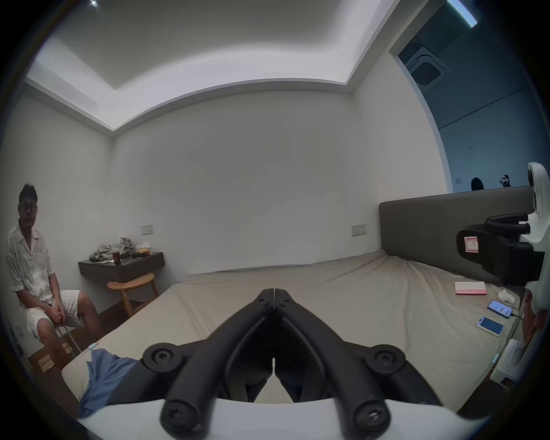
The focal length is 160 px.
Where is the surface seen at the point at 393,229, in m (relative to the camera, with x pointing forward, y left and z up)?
(1.260, -1.095, -0.077)

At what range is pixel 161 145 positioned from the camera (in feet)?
4.591

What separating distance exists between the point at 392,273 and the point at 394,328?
59.1 cm

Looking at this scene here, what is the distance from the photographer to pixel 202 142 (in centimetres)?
142.3

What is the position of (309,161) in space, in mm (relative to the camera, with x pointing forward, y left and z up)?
(1469, -326, 570)

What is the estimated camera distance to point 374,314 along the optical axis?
0.562 m

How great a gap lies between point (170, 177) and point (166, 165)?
0.151 metres

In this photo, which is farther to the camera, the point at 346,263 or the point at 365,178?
the point at 365,178

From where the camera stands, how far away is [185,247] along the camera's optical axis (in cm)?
143.7

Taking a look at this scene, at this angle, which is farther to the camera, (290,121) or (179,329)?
(290,121)

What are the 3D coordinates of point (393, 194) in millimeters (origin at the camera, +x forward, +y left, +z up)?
(1281, -1128, 250)

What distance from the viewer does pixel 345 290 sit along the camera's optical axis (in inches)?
33.50

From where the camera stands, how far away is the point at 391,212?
1.265 m

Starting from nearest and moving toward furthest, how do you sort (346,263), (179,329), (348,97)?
(179,329), (346,263), (348,97)

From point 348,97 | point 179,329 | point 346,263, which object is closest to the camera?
point 179,329

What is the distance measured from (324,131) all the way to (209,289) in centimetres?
177.8

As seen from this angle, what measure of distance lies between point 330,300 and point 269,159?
1.257 meters

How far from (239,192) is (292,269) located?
0.832 m

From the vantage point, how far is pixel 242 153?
4.730 ft

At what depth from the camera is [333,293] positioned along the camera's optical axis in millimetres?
847

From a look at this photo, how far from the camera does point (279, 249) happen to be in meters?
1.470

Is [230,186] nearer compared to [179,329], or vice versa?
[179,329]

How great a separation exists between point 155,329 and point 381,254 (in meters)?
1.859
